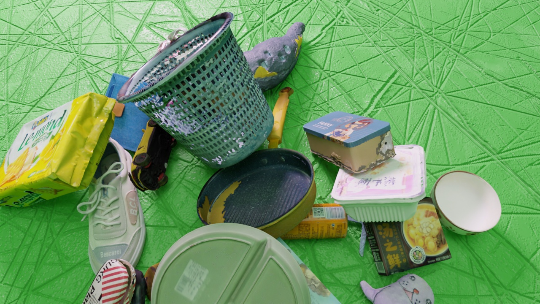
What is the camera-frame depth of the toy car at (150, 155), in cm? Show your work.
Edge pixels: (156, 123), (141, 191)
Real size across the view: about 12.2 cm
Apparent size = sqrt((156 - 141)^2 + (191 - 123)^2) = 70 px
Focal length: about 390 px
Distance = focal length * real size / apparent size = 390 * 12.2 / 70 = 68.0 cm
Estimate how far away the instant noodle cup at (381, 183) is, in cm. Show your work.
Edge pixels: (333, 184), (426, 184)
Real size across the view: about 15.1 cm
Apparent size = 426 - 333 = 93 px
Distance = focal length * real size / apparent size = 390 * 15.1 / 93 = 63.3 cm
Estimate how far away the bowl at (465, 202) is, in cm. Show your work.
Edge pixels: (433, 203), (501, 203)
Real size across the view: about 11.8 cm
Apparent size = 501 - 433 = 68 px
Distance = focal length * real size / apparent size = 390 * 11.8 / 68 = 67.7 cm
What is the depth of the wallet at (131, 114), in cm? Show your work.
Edge pixels: (124, 75), (133, 152)
Real size across the view: about 14.4 cm
Apparent size = sqrt((133 - 124)^2 + (152 - 75)^2) = 78 px
Distance = focal length * real size / apparent size = 390 * 14.4 / 78 = 72.0 cm
